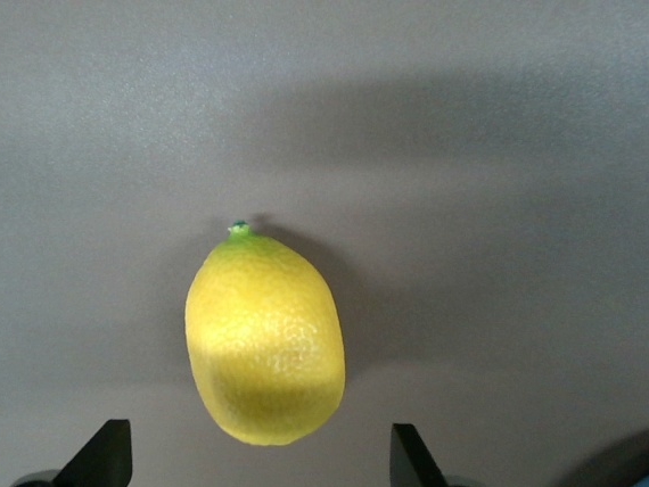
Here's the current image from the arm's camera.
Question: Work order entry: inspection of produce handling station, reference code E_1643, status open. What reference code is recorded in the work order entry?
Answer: The recorded reference code is E_1643.

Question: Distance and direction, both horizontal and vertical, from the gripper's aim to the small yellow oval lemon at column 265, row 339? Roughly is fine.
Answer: right by 0.00 m, up by 0.04 m

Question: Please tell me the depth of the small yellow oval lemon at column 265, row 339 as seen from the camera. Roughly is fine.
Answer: 0.15 m

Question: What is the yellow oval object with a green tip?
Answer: It is a lemon.

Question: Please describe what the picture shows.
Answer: The picture shows a yellow lemon with a green tip on a plain grey surface, with two dark gripper fingers visible at the bottom edge.

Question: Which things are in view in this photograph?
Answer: A lemon, a grey surface, and the dark fingers of a gripper are in view.

